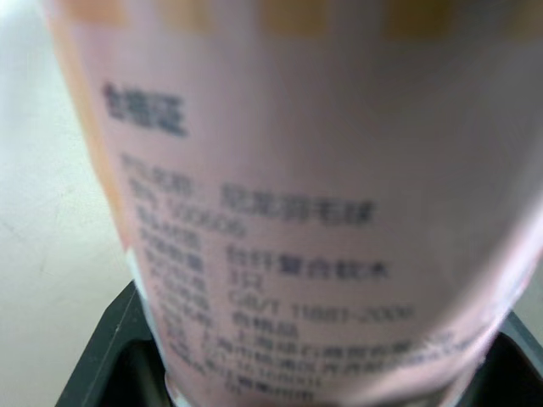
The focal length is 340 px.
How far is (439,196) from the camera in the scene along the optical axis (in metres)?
0.051

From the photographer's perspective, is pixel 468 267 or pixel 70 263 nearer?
pixel 468 267

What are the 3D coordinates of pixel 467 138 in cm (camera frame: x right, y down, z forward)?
(3.1, -1.0, 5.1)

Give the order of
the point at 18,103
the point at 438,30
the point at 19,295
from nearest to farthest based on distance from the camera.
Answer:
the point at 438,30 < the point at 19,295 < the point at 18,103

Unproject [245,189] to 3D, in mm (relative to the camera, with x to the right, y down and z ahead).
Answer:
(-4, -2, 48)

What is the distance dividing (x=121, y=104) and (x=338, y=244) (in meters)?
0.043

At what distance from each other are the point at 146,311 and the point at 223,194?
0.107 feet

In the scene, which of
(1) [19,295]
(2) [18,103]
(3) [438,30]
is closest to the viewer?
(3) [438,30]

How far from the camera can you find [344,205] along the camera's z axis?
4.8 centimetres

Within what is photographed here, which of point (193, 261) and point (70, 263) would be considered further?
point (70, 263)

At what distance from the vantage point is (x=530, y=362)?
0.186 feet

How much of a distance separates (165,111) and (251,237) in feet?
0.078

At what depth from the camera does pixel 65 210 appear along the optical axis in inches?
4.60

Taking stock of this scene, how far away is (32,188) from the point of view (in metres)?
0.118

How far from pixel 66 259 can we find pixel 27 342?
2.7 cm

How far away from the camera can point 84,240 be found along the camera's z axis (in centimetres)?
11.4

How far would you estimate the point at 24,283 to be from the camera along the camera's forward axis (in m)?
0.107

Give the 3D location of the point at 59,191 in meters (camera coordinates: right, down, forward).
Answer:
(-0.076, -0.004, 0.119)

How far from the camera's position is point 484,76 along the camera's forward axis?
0.050 m

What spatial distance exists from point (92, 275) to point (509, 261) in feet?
0.381

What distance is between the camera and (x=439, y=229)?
52mm

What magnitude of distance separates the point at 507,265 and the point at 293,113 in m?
0.054

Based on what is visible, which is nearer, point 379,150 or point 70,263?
point 379,150
